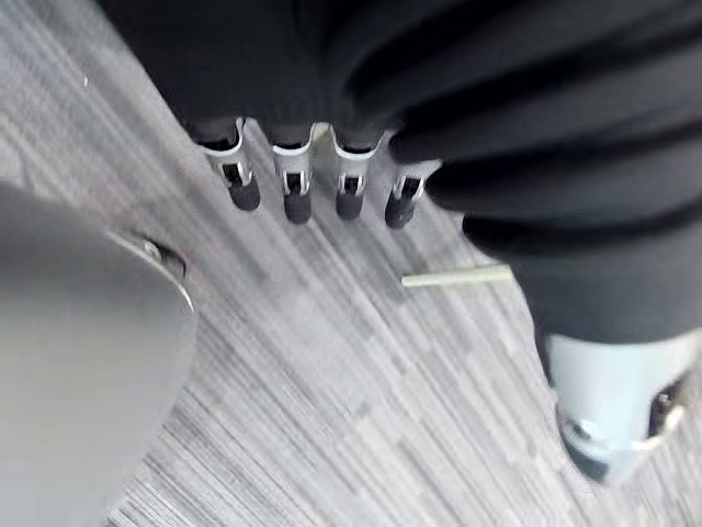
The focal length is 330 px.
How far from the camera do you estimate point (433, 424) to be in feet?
2.449

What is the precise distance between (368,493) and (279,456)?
21.3 cm

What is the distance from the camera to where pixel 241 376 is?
1.892 ft

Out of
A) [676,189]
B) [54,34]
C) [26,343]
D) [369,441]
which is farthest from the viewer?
[369,441]

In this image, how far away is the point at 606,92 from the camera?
0.072 m

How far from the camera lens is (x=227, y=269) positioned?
569 millimetres

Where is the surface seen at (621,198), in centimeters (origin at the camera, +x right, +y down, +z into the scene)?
(6.5, -1.9, 8.3)

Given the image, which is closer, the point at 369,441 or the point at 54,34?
the point at 54,34

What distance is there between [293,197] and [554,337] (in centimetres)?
14.0

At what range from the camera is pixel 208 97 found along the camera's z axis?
0.123 m

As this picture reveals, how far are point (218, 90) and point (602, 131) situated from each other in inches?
4.71

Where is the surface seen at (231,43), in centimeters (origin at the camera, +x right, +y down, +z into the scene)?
(-3.9, -6.9, 10.0)

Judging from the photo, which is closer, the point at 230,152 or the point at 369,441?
the point at 230,152

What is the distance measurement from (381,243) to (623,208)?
0.611 meters

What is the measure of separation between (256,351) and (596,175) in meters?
0.583

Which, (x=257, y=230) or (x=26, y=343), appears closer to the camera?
(x=26, y=343)

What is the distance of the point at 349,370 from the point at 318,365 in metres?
0.066

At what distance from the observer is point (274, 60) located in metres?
0.105

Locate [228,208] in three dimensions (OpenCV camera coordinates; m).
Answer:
(-0.225, -0.113, 0.570)

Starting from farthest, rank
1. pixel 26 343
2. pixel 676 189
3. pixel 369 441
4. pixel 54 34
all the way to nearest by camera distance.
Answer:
pixel 369 441 → pixel 54 34 → pixel 26 343 → pixel 676 189

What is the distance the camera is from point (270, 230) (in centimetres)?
59.9

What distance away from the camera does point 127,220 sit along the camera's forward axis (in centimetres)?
50.9

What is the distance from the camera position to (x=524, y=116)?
0.267ft
